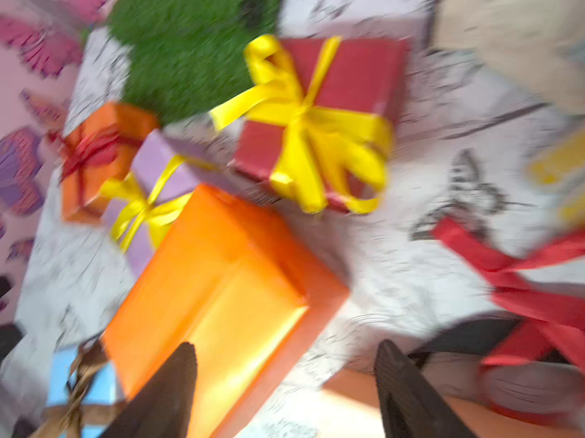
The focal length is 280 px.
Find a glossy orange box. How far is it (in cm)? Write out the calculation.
Position in the image: (102, 143)
Opposite edges: (61, 213), (128, 104)
Size in the image = sqrt((128 - 61)^2 + (213 - 104)^2) = 128 px
Actual size: about 17.6 cm
Depth = focal length * actual size / size in the image = 280 * 17.6 / 128 = 38.5 cm
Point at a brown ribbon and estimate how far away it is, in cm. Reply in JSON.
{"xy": [66, 417], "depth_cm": 30.4}
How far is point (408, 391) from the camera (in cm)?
7.2
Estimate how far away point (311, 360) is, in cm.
28.2
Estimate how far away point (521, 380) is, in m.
0.21
